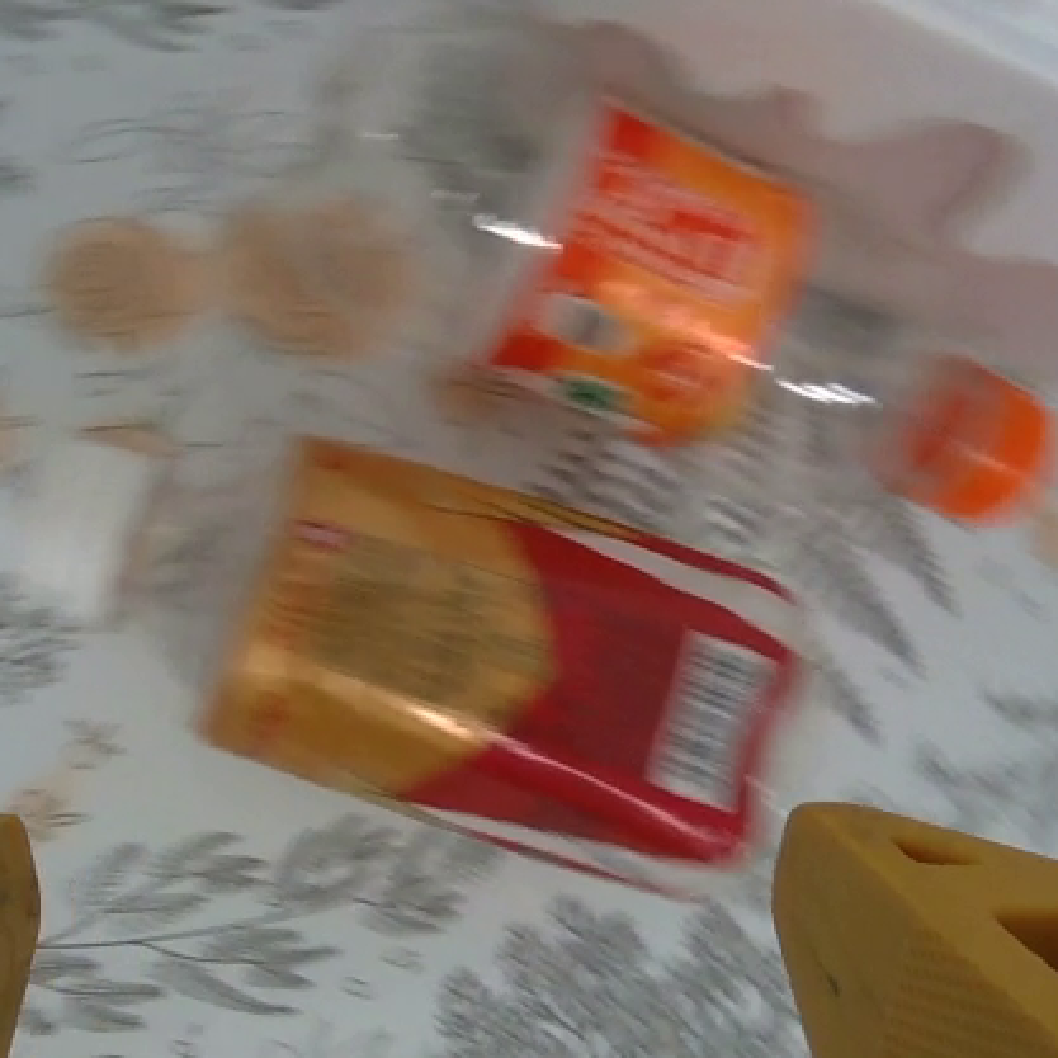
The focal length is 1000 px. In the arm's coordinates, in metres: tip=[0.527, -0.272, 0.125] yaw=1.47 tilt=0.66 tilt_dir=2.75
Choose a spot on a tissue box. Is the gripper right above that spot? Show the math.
Tissue box: at (1005, 6)
Where the gripper would land: (314, 786)
Error right in the picture: about 0.105 m
Error up in the picture: about 0.119 m
Picture right, in the arm's axes = (cos(yaw), sin(yaw)) = (cos(1.47), sin(1.47)) = (0.101, 0.995)
Picture up, in the arm's axes = (-sin(yaw), cos(yaw)) = (-0.995, 0.101)
Move = error right * picture right + error up * picture up = 0.105 * (0.101, 0.995) + 0.119 * (-0.995, 0.101) = (-0.108, 0.116) m
Goal = tip + move = (0.527, -0.272) + (-0.108, 0.116) = (0.419, -0.156) m
Distance to move = sqrt((-0.108)^2 + 0.116^2) = 0.158 m
Lined up (within 0.02 m)? 0.158 >= 0.02, so no
